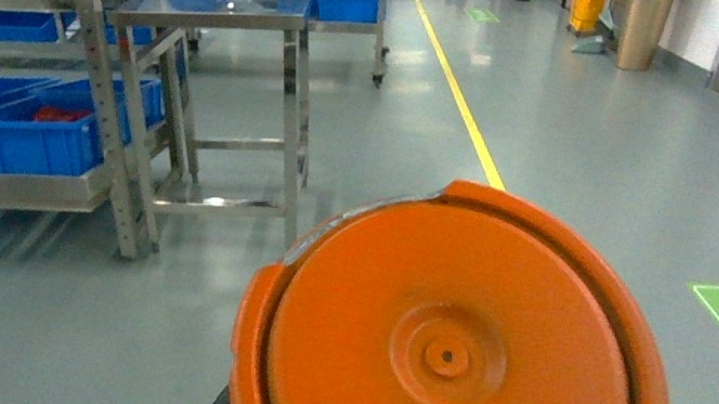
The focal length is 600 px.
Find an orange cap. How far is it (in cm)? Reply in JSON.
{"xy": [450, 391], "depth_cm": 6.7}
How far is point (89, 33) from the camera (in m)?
1.567
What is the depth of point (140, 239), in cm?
209.4
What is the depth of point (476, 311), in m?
0.068
